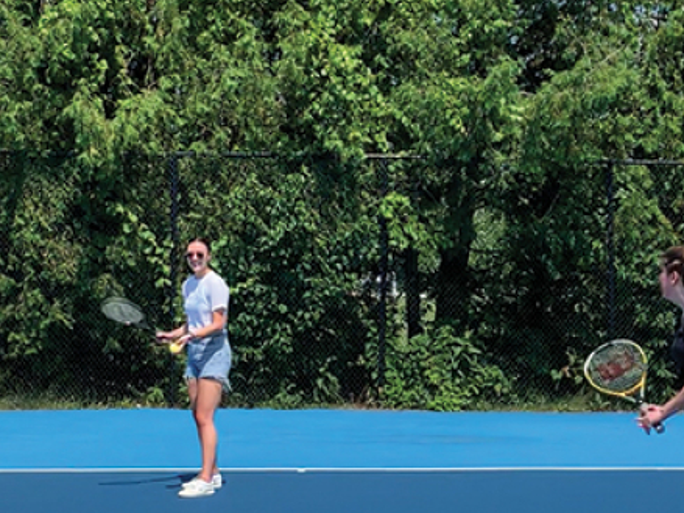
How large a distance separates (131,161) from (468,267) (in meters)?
3.62

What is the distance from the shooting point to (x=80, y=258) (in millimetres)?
14344

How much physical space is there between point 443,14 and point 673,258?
30.2ft

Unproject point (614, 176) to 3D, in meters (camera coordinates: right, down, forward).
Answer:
(2.74, -0.80, 14.24)

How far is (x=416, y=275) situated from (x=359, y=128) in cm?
163

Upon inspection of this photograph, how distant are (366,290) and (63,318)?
308 cm

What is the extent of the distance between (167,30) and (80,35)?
3.21ft

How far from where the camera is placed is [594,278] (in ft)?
47.4

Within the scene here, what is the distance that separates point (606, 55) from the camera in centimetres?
1423

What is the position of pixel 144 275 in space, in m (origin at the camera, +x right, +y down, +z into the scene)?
(-2.02, 0.19, 14.51)

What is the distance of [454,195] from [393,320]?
1.42m

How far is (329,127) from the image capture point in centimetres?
1429

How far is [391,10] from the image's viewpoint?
14.6m

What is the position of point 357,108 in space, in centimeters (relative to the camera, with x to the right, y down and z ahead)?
(16, -149, 1428)

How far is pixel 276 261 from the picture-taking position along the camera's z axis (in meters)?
14.3

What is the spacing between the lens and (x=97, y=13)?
1402 centimetres

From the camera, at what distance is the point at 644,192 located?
1426cm

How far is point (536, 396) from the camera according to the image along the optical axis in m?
14.5
